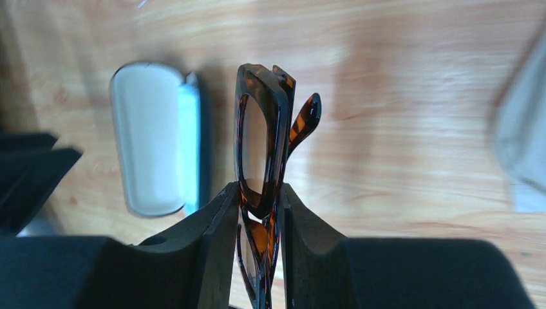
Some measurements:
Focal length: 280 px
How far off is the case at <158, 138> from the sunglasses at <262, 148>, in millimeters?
174
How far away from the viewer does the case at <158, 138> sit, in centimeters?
26.6
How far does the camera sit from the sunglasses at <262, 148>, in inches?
5.0
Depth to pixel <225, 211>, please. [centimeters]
10.1
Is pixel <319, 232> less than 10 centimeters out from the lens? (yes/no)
yes
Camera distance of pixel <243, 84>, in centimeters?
12.6
